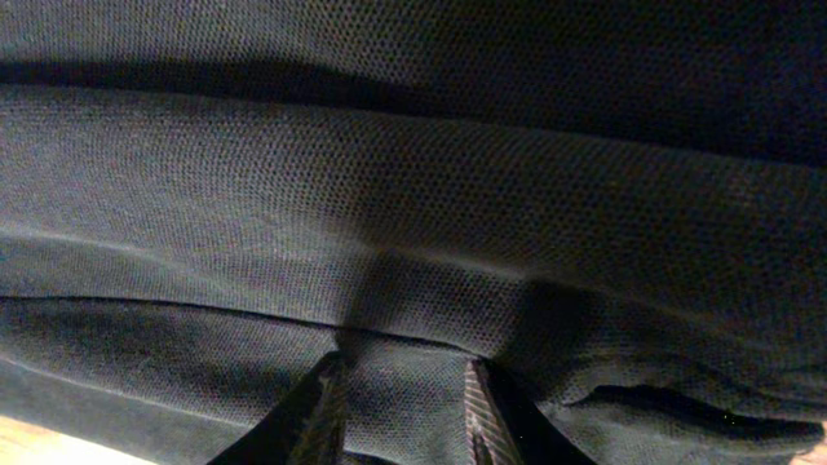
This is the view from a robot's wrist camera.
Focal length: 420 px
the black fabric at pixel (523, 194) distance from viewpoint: 5.9 cm
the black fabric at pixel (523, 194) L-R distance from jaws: right: 1.7 cm
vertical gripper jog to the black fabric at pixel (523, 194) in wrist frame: up: 5.1 cm
